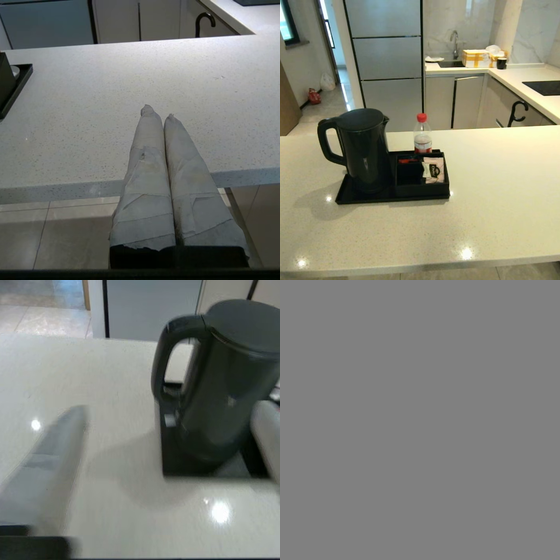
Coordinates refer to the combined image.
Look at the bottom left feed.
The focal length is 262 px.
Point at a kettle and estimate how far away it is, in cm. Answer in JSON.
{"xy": [234, 384], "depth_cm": 36.7}
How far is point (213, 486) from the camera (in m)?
0.473
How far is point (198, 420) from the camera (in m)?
0.445
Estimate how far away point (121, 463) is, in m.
0.485
